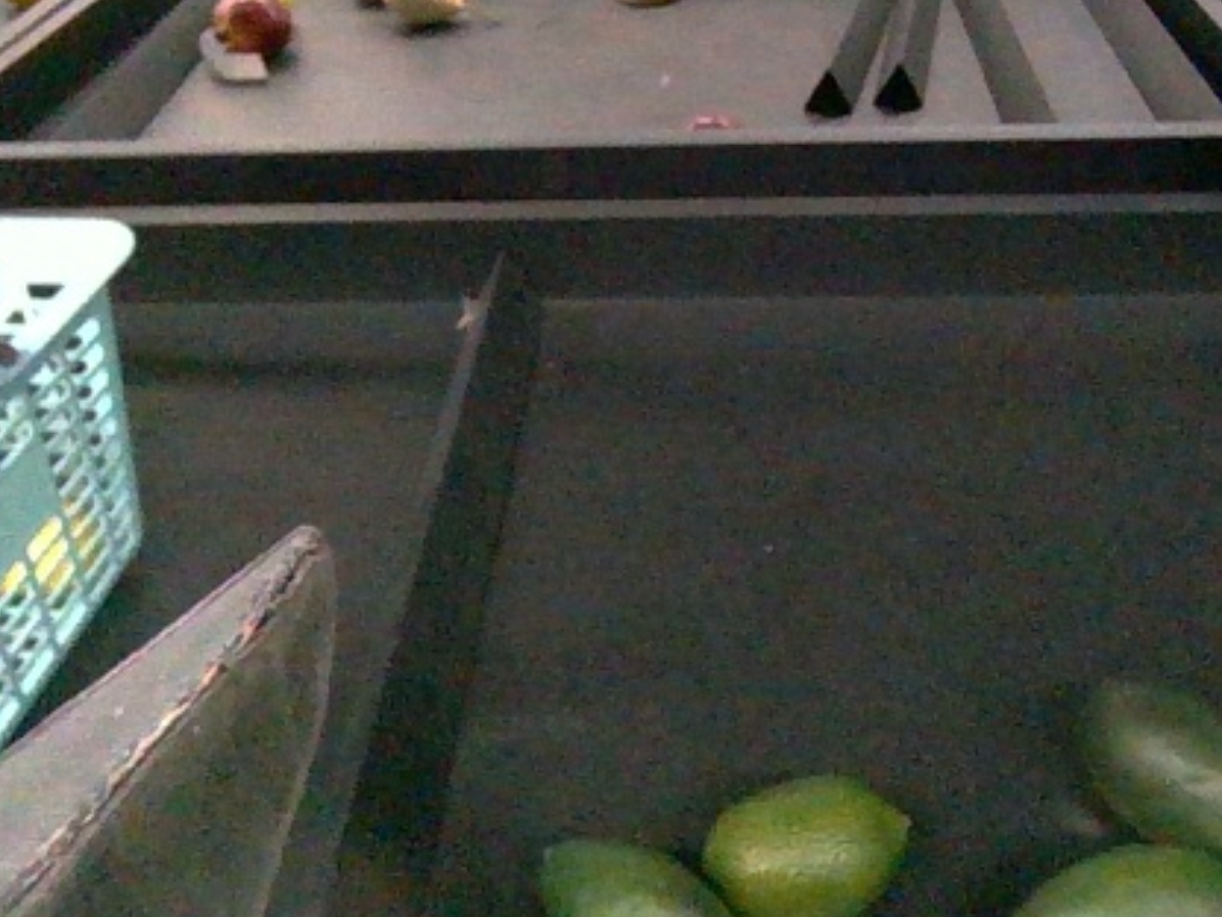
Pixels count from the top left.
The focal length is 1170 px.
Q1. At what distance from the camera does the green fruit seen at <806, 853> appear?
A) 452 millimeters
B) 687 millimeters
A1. A)

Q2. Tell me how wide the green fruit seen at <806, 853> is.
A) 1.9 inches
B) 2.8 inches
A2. B)

